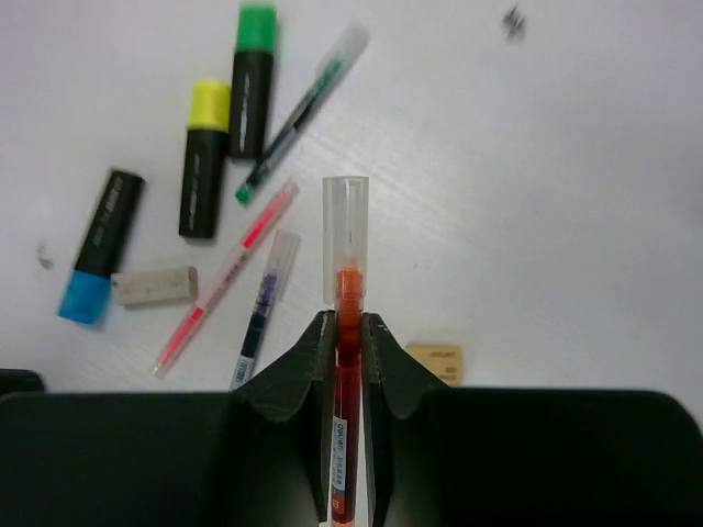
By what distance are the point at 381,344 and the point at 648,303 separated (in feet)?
0.69

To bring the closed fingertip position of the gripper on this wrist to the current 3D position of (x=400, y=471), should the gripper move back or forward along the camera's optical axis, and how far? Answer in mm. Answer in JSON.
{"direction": "back", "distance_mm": 95}

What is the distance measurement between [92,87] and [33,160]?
67 mm

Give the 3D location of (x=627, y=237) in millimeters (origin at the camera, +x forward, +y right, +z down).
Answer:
(249, 163, -14)

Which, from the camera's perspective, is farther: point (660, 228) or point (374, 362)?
point (660, 228)

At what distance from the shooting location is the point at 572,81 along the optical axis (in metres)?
0.26

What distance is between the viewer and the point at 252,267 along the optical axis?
276 mm

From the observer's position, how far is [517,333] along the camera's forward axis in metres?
0.25

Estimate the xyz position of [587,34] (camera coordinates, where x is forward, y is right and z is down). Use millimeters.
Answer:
(265, 148, -141)

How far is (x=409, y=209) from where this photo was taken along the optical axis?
0.27 m

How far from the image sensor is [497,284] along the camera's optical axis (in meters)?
0.26

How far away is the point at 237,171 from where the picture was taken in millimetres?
283

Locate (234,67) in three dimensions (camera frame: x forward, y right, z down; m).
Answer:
(0.278, -0.073, -0.126)

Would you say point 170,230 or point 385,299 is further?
point 170,230

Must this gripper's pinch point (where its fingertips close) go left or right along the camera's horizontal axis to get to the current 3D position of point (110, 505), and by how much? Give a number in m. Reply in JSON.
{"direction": "left", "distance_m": 0.016}

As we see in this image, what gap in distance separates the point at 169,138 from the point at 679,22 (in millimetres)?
328

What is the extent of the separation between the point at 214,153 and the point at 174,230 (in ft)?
0.19

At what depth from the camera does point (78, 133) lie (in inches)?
11.86

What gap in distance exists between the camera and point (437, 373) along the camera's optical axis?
0.797ft

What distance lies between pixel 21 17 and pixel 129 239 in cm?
19.4

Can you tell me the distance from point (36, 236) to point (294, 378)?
0.969ft

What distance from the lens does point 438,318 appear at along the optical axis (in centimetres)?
25.8

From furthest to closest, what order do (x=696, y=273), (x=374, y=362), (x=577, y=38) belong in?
(x=577, y=38) → (x=696, y=273) → (x=374, y=362)

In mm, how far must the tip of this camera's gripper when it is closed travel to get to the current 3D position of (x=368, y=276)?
118

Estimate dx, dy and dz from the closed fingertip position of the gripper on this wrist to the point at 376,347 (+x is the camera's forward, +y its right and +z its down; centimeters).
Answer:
(-4.1, 0.7, 0.1)

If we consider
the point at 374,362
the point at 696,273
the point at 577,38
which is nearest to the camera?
the point at 374,362

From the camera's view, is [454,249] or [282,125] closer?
[454,249]
